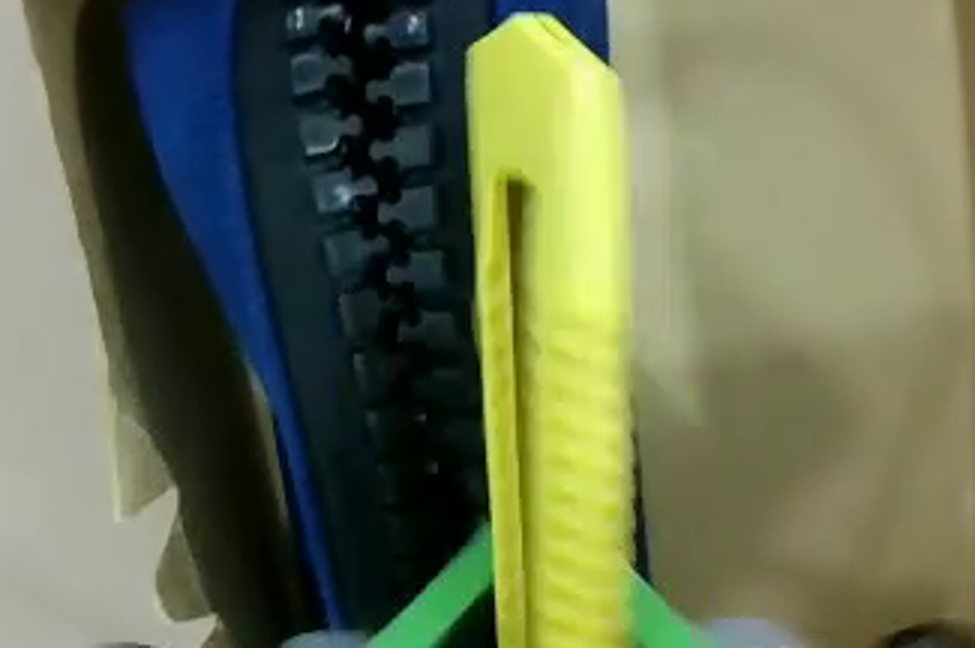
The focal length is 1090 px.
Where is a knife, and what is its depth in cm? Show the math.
Location: (553, 418)
Endpoints: (487, 471), (631, 466)
Apparent size = sqrt((631 - 487)^2 + (471 - 466)^2) = 144 px
True size ≈ 1.5 cm
Depth = focal length * true size / apparent size = 1090 * 1.5 / 144 = 11.4 cm
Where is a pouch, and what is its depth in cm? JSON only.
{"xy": [208, 115], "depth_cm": 14.9}
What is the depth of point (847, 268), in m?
0.250
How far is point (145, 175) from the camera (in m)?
0.181
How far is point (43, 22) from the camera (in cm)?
14.7
